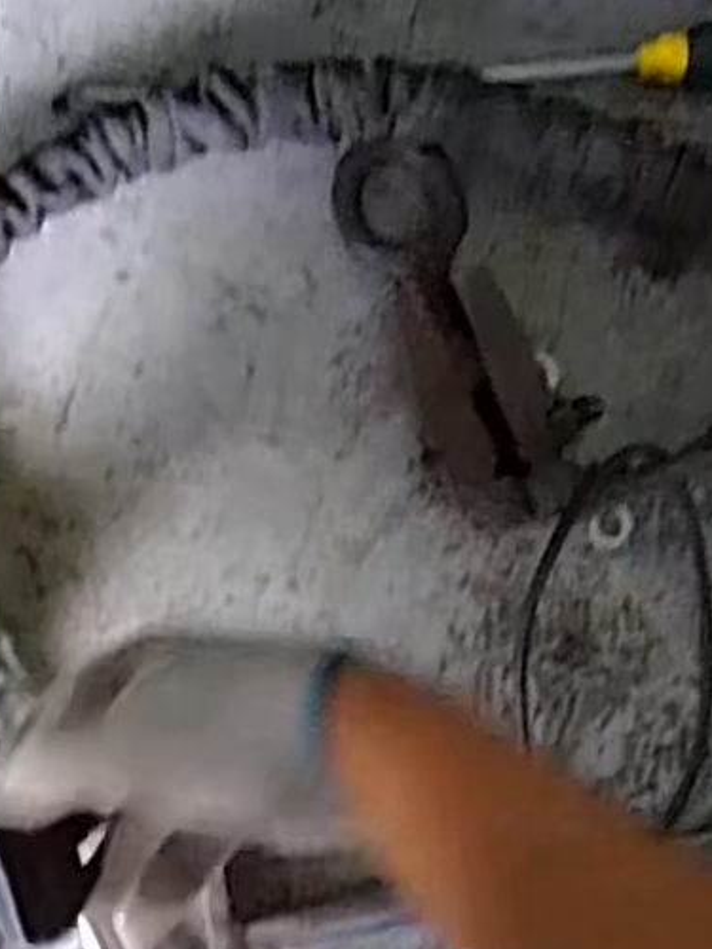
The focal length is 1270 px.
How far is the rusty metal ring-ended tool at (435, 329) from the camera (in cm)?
60.8
